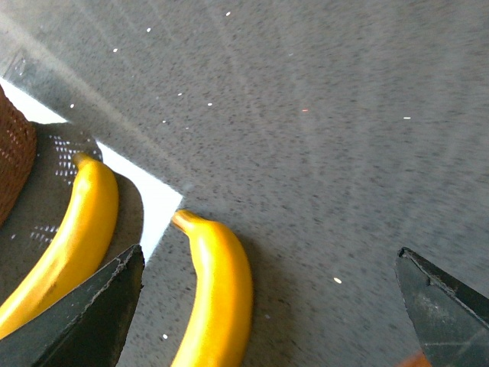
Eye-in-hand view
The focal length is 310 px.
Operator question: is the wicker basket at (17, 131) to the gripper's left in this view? Yes
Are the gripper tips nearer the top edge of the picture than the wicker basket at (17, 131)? No
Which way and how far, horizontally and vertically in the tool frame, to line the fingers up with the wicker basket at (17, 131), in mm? 264 millimetres to the left / 46 millimetres down
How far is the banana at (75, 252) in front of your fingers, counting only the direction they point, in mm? Around 109 millimetres
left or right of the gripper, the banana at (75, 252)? Left
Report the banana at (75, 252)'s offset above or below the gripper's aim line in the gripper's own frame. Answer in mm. 99 millimetres down
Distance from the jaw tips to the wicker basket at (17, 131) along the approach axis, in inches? Around 9.7 inches
